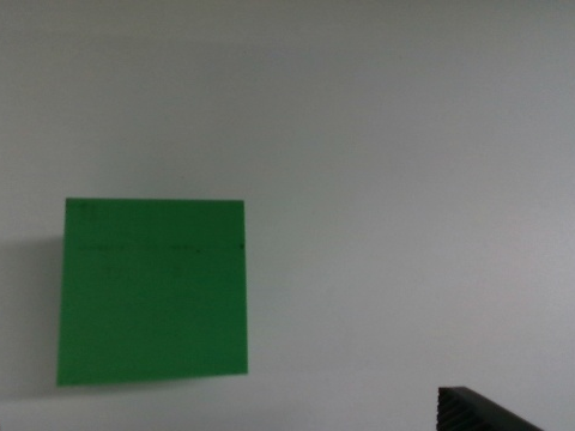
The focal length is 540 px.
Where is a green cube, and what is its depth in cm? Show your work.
Location: (153, 327)
Opposite edges: (61, 292), (244, 292)
Size in the image = 244 − 61 = 183 px
True size ≈ 5.0 cm
Depth = focal length × true size ÷ size in the image = 540 × 5.0 ÷ 183 = 14.8 cm
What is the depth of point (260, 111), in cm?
21.4
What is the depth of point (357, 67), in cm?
22.0
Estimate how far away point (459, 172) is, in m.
0.22
